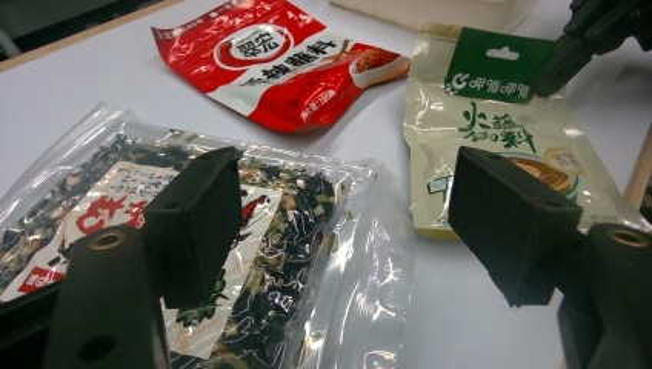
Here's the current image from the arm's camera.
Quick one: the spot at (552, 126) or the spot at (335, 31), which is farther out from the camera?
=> spot at (335, 31)
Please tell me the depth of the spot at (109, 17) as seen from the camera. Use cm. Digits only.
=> 159.5
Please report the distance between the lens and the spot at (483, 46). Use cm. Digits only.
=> 25.4
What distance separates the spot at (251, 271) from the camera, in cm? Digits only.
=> 17.2
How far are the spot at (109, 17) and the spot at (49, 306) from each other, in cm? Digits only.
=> 200.2
